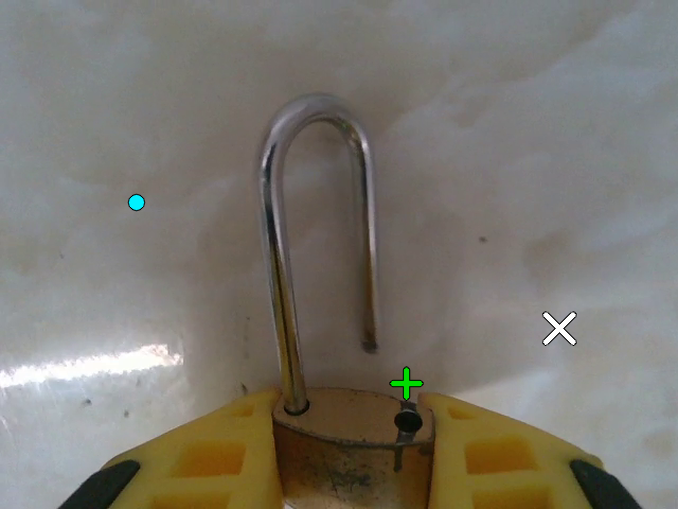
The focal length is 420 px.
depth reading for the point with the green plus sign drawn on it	3.9 in
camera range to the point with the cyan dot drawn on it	2.9 in
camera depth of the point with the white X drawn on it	4.0 in
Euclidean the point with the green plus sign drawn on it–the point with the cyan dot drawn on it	2.8 in
